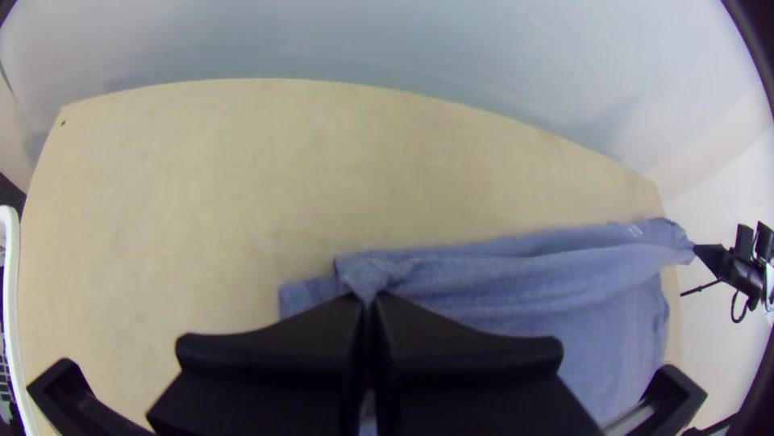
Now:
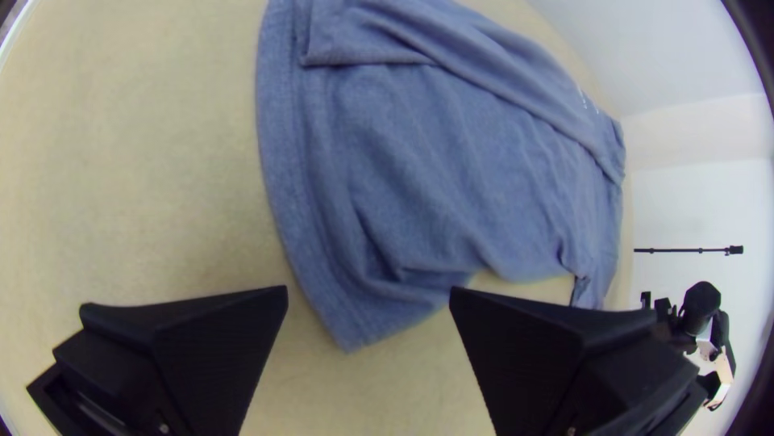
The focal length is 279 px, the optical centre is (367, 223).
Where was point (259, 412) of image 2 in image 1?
out of view
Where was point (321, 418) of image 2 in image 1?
out of view
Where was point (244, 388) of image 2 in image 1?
on the gripper
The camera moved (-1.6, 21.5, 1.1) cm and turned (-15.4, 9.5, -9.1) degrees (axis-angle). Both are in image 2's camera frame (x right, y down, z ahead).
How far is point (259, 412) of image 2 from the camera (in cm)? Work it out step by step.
In image 1: out of view, so can't triangulate
Estimated depth ≈ 12.4 cm
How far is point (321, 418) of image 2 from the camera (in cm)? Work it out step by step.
In image 1: out of view, so can't triangulate
Estimated depth ≈ 14.0 cm
